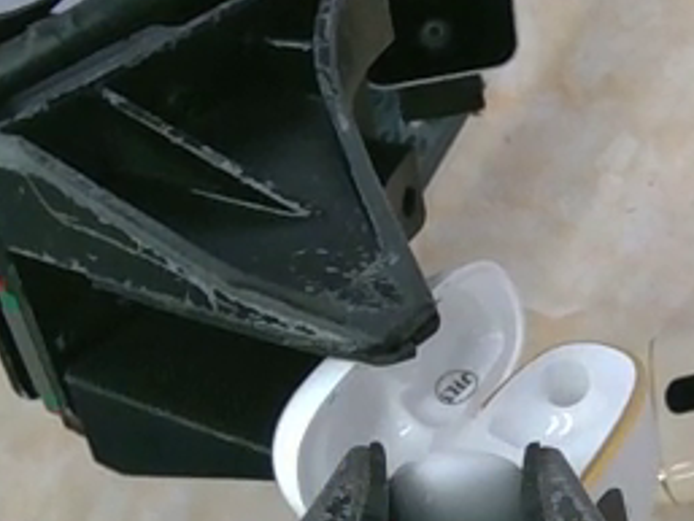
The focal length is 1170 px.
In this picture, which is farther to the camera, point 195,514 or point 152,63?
point 195,514

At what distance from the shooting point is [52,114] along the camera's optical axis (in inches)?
7.96

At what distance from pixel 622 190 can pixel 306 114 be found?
0.751ft

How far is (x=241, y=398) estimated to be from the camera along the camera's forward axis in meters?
0.20

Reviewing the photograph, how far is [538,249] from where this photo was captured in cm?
42.9

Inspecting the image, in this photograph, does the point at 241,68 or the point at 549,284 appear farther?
the point at 549,284

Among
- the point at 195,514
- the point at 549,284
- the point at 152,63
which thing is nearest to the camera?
the point at 152,63

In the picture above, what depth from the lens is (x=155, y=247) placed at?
17.9 centimetres

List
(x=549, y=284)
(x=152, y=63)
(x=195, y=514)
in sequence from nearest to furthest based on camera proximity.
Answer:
1. (x=152, y=63)
2. (x=549, y=284)
3. (x=195, y=514)

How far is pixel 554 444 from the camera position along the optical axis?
166 mm

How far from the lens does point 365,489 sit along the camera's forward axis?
125 mm

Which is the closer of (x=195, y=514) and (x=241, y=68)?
(x=241, y=68)

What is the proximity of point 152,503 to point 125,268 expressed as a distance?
1.053 ft

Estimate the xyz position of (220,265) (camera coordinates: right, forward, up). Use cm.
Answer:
(-1.8, 17.6, -0.1)

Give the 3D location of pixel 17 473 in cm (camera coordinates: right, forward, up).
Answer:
(-15.0, 55.5, -9.9)

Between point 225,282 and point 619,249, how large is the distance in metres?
0.26

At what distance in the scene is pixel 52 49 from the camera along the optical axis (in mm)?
208

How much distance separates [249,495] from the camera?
0.46 m

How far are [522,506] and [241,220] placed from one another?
0.08 m

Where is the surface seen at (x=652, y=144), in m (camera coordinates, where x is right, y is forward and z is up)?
(0.112, 0.422, 0.043)

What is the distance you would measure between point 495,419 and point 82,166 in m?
0.08

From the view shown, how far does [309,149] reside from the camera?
0.21 meters

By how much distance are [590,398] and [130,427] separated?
0.278 ft
